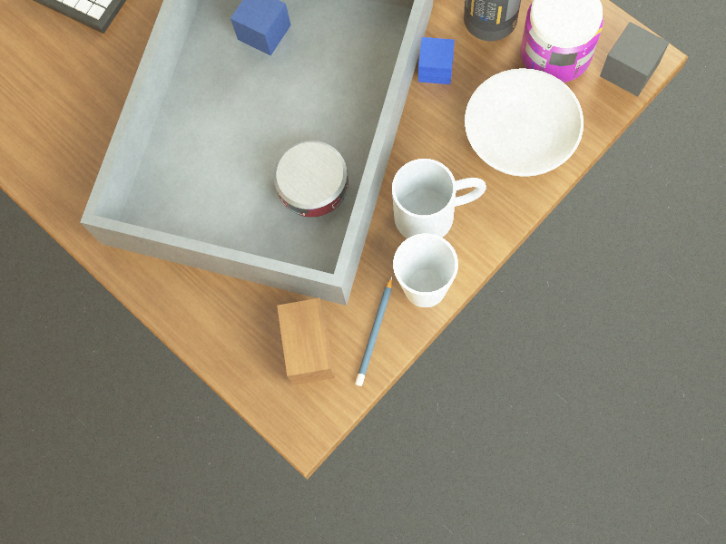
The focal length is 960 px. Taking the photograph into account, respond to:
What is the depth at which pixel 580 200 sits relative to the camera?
195.2cm

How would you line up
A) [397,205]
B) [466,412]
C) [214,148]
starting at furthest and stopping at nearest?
1. [466,412]
2. [214,148]
3. [397,205]

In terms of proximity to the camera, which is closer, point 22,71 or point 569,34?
point 569,34

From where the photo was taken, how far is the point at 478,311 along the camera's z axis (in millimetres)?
1897

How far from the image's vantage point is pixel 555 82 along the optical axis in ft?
3.674

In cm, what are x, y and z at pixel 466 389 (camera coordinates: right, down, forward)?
(19.8, 22.6, 185.4)

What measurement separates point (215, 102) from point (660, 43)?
52.9 centimetres

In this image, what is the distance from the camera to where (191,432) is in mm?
1860

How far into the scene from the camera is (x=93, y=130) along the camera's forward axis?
117.7 cm

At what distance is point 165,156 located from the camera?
1.157 metres

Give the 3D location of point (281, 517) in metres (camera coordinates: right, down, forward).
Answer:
(-0.152, 0.460, 1.804)

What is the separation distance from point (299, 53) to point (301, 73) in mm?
28

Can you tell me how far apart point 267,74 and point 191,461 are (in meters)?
0.922

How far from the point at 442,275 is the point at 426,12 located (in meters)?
0.326

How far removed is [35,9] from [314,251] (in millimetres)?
493

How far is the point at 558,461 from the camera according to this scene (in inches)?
71.02

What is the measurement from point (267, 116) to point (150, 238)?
223mm

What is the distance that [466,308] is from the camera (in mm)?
1900

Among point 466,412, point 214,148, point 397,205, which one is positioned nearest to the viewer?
point 397,205

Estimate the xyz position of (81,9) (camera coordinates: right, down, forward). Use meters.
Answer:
(-0.353, -0.330, 1.208)

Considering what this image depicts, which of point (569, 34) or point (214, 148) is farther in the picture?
point (214, 148)

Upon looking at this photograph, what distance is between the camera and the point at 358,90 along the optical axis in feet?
3.833

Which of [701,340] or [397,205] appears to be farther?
[701,340]
